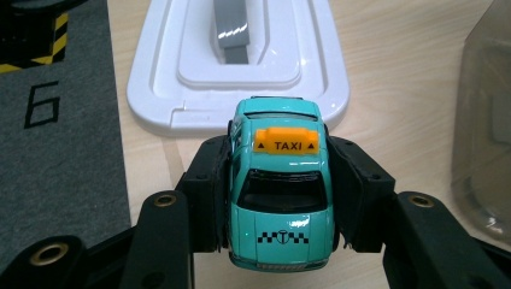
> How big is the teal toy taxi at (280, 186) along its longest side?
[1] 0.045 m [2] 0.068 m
[2]
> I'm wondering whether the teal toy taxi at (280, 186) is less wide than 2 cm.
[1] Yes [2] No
[2]
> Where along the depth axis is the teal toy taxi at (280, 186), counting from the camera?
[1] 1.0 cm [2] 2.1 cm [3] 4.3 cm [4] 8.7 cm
[4]
